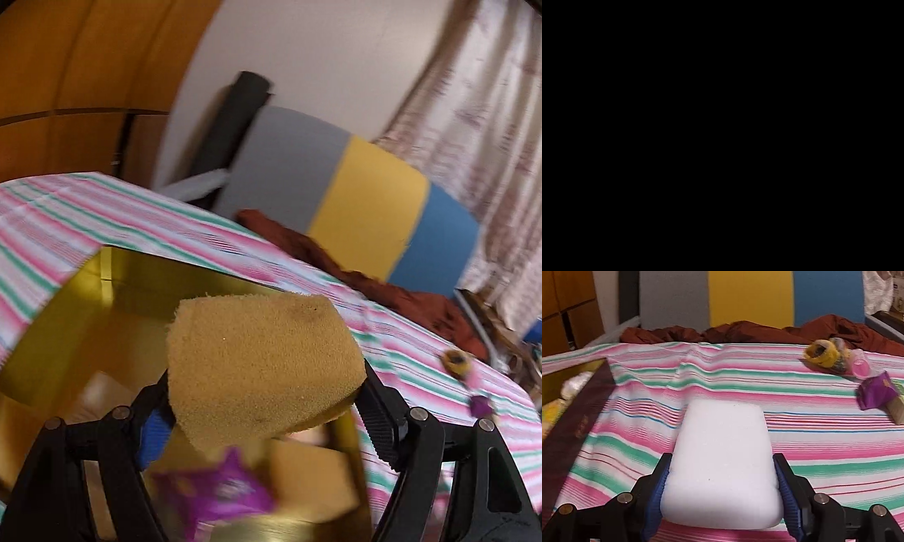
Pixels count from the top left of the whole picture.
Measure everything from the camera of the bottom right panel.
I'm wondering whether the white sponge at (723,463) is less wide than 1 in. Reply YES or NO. NO
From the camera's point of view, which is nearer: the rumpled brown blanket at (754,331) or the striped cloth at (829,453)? The striped cloth
